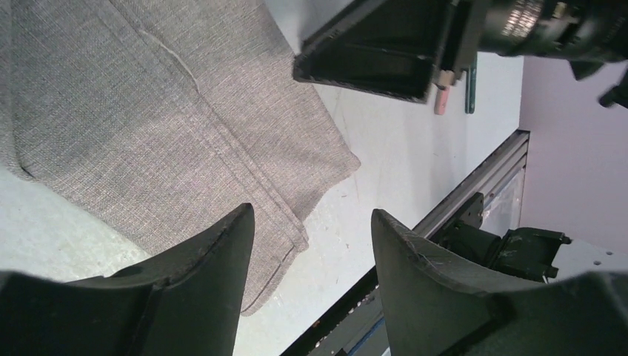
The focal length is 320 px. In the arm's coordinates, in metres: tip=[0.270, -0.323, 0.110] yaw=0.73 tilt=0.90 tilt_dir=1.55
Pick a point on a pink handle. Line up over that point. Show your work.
Pink handle: at (443, 100)
Spot straight below the gripper: (223, 178)
Error right in the image ≈ 0.292 m
Error up in the image ≈ 0.046 m
Image right, in the arm's axes = (cos(yaw), sin(yaw)) = (cos(0.73), sin(0.73)) = (0.745, 0.667)
Image up, in the arm's axes = (-sin(yaw), cos(yaw)) = (-0.667, 0.745)
Move = error right * image right + error up * image up = 0.292 * (0.745, 0.667) + 0.046 * (-0.667, 0.745) = (0.187, 0.229) m
Goal = tip + move = (0.270, -0.323) + (0.187, 0.229) = (0.457, -0.094) m
Length of the move = sqrt(0.187^2 + 0.229^2) = 0.296 m
Lined up before moving (within 0.02 m)? 0.296 >= 0.02, so no
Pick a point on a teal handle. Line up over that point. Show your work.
Teal handle: at (469, 85)
Spot straight below the gripper: (223, 178)
Error right in the image ≈ 0.353 m
Error up in the image ≈ 0.064 m
Image right, in the arm's axes = (cos(yaw), sin(yaw)) = (cos(0.73), sin(0.73)) = (0.745, 0.667)
Image up, in the arm's axes = (-sin(yaw), cos(yaw)) = (-0.667, 0.745)
Move = error right * image right + error up * image up = 0.353 * (0.745, 0.667) + 0.064 * (-0.667, 0.745) = (0.220, 0.283) m
Goal = tip + move = (0.270, -0.323) + (0.220, 0.283) = (0.490, -0.040) m
Length of the move = sqrt(0.220^2 + 0.283^2) = 0.358 m
Lined up before moving (within 0.02 m)? 0.358 >= 0.02, so no
